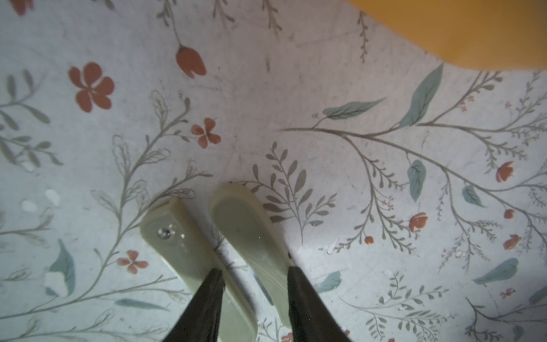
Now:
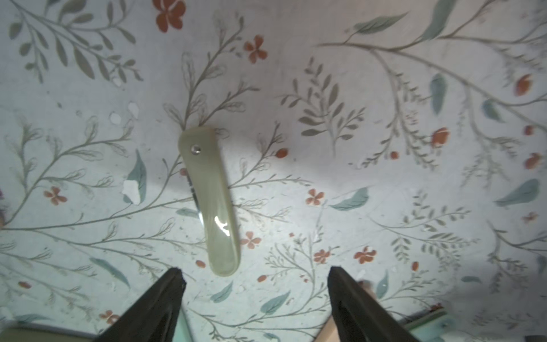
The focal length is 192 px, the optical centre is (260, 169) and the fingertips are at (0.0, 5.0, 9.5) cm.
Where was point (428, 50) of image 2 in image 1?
[406, 137]
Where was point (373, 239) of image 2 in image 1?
[347, 320]
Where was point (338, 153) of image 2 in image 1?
[307, 239]
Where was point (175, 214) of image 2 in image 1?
[113, 305]
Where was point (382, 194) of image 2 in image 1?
[356, 277]
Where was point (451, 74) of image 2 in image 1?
[431, 160]
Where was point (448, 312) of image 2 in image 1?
out of view
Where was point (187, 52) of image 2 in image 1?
[118, 134]
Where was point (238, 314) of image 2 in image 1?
out of view
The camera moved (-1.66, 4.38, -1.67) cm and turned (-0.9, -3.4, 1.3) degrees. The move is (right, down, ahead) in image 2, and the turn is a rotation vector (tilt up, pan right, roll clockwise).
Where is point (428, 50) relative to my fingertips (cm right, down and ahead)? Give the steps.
Match in image 1: (406, 137)
Lens distortion: small
With the camera's turn undone = (406, 137) rotated by (0.9, 3.4, -1.3) degrees = (424, 129)
Shift in y = 129 - 50 = 79 px
Pixels from centre = 129 - 169 = -40 px
Depth = (focal length * move down - pixels from centre * move ahead) / shift = (192 * 4.38 - (-40) * (-1.67)) / 79 = (840.96 - 66.8) / 79 = 774.16 / 79 = 9.8 cm
Right of the camera: about 8.7 cm
Down from the camera: about -5.7 cm
Offset = (right, down, depth) - fingertips = (8.7, -5.7, 9.8) - (0.0, 5.0, 9.5) = (8.7, -10.7, 0.3) cm
Between the fingers? no
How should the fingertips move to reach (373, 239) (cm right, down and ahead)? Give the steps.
Match in image 1: (347, 320)
Lens distortion: small
With the camera's turn undone = (347, 320) rotated by (0.9, 3.4, -1.3) degrees = (363, 317)
Shift in y = 317 - 239 = 78 px
Pixels from centre = 317 - 169 = 148 px
Depth = (focal length * move down - pixels from centre * move ahead) / shift = (192 * 4.38 - 148 * (-1.67)) / 78 = (840.96 - (-247.16)) / 78 = 1088.12 / 78 = 14.0 cm
Right of the camera: about 8.3 cm
Down from the camera: about 4.8 cm
Offset = (right, down, depth) - fingertips = (8.3, 4.8, 14.0) - (0.0, 5.0, 9.5) = (8.3, -0.2, 4.5) cm
Between the fingers? no
